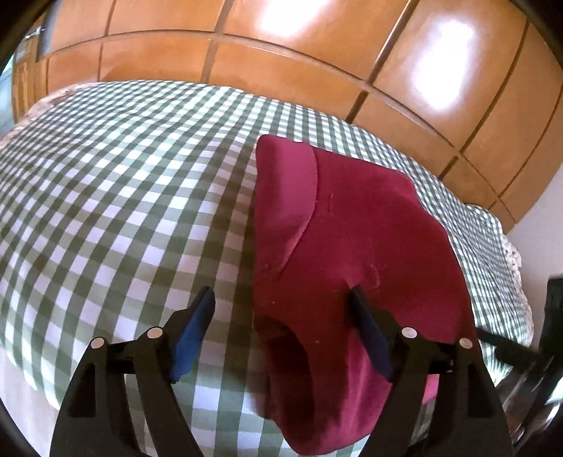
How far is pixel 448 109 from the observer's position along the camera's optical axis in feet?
1.313

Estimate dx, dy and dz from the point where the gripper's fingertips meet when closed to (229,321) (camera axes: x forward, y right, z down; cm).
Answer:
(0.2, -3.5, 2.4)

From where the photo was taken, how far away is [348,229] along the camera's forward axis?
150mm

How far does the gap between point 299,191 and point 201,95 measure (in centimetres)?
35.0

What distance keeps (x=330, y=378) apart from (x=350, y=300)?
44 mm

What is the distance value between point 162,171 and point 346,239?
0.621 ft

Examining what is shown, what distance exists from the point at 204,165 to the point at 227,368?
0.202m

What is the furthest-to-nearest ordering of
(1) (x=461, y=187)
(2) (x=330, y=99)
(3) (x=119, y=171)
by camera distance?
(1) (x=461, y=187) → (2) (x=330, y=99) → (3) (x=119, y=171)

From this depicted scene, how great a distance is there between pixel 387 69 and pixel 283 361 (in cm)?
59.7

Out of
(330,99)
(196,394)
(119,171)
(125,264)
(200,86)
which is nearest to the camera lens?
(196,394)

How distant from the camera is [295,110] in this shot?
43.1cm

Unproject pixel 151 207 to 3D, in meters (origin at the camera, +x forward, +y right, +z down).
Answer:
(0.165, -0.114, -0.022)

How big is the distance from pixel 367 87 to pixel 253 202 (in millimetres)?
459

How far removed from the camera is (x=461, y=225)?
0.440 m

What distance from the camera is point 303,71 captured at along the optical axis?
41.3 centimetres

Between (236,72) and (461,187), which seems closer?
(236,72)

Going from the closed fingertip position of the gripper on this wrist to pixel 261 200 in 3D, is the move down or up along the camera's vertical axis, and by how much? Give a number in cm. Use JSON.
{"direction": "up", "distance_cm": 5.7}

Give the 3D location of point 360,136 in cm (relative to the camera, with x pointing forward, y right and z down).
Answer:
(45.1, 18.3, -22.7)

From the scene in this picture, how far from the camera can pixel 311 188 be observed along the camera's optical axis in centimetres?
16.2

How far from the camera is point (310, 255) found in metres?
0.127

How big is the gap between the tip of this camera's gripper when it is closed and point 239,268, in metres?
0.045

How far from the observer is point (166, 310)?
12.0 cm

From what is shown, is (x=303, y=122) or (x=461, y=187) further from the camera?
(x=461, y=187)

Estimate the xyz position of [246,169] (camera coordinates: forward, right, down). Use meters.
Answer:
(0.244, -0.042, -0.074)

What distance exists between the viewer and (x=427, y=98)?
39.8 centimetres

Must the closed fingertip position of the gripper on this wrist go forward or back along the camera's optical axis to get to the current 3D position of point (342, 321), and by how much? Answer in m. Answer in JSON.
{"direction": "back", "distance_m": 0.027}

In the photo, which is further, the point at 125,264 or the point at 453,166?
the point at 453,166
